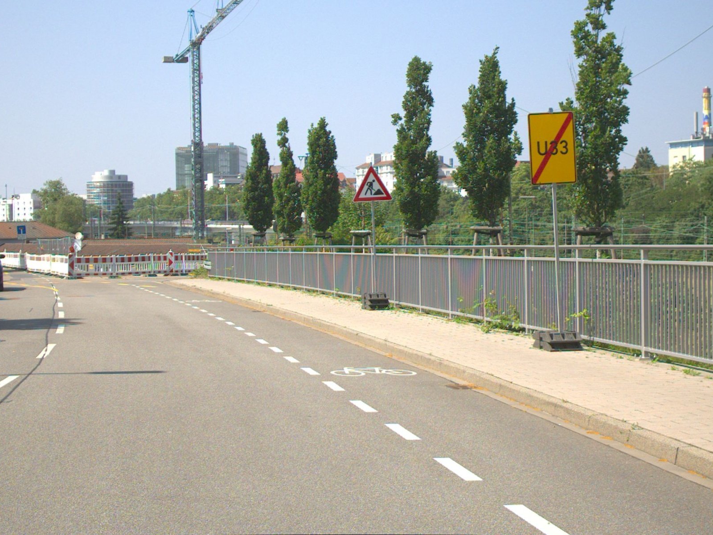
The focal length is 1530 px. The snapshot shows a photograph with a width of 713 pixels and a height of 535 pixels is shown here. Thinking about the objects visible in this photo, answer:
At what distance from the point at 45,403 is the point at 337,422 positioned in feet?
10.2

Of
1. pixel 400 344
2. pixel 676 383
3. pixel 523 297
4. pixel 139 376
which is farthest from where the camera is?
pixel 523 297

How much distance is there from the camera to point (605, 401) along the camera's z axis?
1358 cm

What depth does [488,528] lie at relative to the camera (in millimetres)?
8259

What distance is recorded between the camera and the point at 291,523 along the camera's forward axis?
8313 mm

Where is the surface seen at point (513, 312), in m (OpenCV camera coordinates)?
(2.47, 0.69, 23.97)

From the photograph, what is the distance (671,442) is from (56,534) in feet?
15.8

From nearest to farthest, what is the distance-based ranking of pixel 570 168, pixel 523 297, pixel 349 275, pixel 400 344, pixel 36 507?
pixel 36 507 → pixel 570 168 → pixel 400 344 → pixel 523 297 → pixel 349 275

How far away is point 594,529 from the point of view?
8163mm

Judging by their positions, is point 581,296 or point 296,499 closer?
point 296,499

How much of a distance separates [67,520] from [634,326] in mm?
11181

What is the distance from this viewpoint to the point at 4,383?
54.2ft

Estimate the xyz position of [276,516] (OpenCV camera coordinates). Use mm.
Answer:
(-450, 1380, 8532)

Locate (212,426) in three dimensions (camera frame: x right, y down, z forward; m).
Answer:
(-1.20, 1.31, 12.72)

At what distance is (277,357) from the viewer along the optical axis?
20.5 m

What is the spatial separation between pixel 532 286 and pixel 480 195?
27.0 feet

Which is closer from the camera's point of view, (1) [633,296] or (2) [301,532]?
(2) [301,532]

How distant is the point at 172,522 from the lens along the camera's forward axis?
8298mm

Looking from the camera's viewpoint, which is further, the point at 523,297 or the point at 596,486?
the point at 523,297

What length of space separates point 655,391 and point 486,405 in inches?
62.1

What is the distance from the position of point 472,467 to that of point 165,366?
8956 mm

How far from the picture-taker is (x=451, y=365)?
60.4 ft

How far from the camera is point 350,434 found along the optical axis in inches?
477
